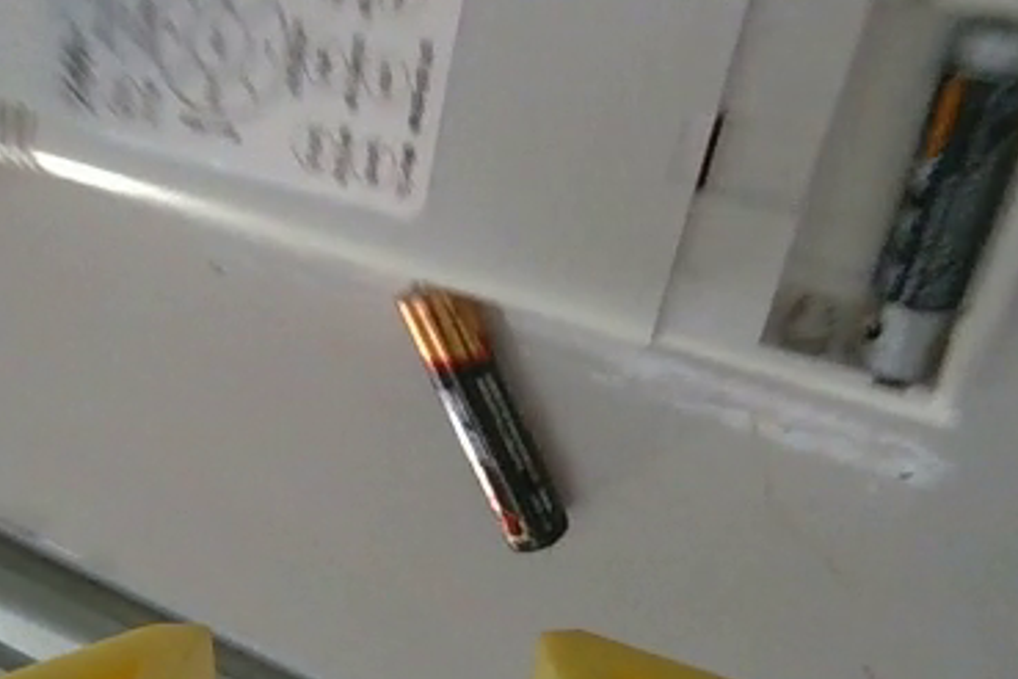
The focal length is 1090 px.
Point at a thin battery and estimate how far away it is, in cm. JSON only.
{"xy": [1000, 67], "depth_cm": 11.7}
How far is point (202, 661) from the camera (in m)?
0.085
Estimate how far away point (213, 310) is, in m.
0.180
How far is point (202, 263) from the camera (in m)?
0.177
